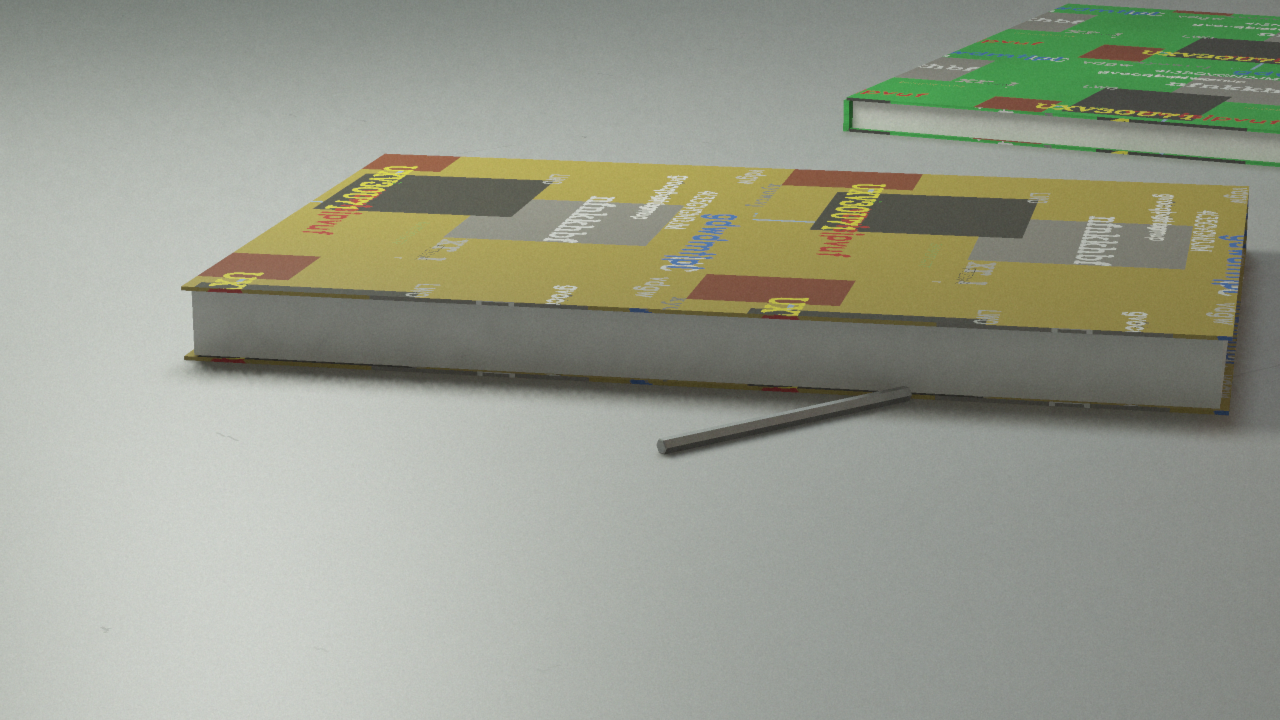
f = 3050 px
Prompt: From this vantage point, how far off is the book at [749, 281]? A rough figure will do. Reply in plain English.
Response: Maybe 28 inches.

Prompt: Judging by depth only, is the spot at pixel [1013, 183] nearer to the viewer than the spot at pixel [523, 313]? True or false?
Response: false

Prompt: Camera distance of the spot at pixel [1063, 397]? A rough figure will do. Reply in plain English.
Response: It's about 27 inches away.

